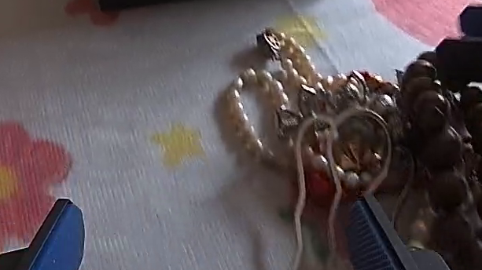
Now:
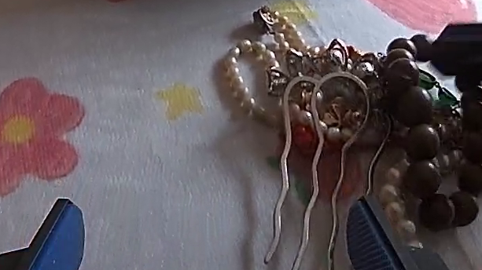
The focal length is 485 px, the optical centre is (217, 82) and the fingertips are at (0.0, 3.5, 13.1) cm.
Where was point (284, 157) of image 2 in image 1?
[297, 210]
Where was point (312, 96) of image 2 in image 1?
[327, 137]
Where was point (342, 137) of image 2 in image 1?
[361, 184]
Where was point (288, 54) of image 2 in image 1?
[299, 89]
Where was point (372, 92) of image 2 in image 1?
[393, 128]
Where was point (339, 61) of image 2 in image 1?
[356, 96]
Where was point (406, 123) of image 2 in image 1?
[432, 165]
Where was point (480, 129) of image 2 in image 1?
out of view
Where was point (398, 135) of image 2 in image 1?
[420, 175]
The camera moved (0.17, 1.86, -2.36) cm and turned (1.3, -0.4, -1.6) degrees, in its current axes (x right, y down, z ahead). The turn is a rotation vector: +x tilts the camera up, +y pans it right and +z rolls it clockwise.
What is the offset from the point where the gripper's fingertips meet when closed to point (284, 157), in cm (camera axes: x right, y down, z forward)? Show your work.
In image 1: (297, 210)
Lens distortion: small
With the camera's turn undone = (297, 210) rotated by (-1.3, 0.4, 1.6) degrees = (297, 224)
Disparity in y = 224 - 157 = 67 px
Pixels from centre = 224 - 82 = 142 px
Depth = (focal length · move down - pixels from centre · move ahead) / disparity = (485 · 1.86 - 142 · (-2.36)) / 67 = (902.1 - (-335.12)) / 67 = 1237.22 / 67 = 18.5 cm
Right of the camera = (x - centre x) · depth / focal length = (284 - 217) · 18.5 / 485 = 2.6 cm
Down from the camera = (y - centre y) · depth / focal length = (157 - 82) · 18.5 / 485 = 2.9 cm
From the fingertips = (right, down, depth) - fingertips = (2.6, 2.9, 18.5) - (0.0, 3.5, 13.1) = (2.6, -0.6, 5.4) cm
Is that point where the fingertips would close? no
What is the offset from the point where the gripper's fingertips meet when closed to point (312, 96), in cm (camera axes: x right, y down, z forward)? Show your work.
In image 1: (327, 137)
Lens distortion: small
With the camera's turn undone = (327, 137) rotated by (-1.3, 0.4, 1.6) degrees = (329, 151)
Disparity in y = 151 - 96 = 55 px
Pixels from centre = 151 - 82 = 69 px
Depth = (focal length · move down - pixels from centre · move ahead) / disparity = (485 · 1.86 - 69 · (-2.36)) / 55 = (902.1 - (-162.84)) / 55 = 1064.94 / 55 = 19.4 cm
Right of the camera = (x - centre x) · depth / focal length = (312 - 217) · 19.4 / 485 = 3.8 cm
Down from the camera = (y - centre y) · depth / focal length = (96 - 82) · 19.4 / 485 = 0.6 cm
From the fingertips = (right, down, depth) - fingertips = (3.8, 0.6, 19.4) - (0.0, 3.5, 13.1) = (3.8, -2.9, 6.3) cm
Is that point where the fingertips would close? no
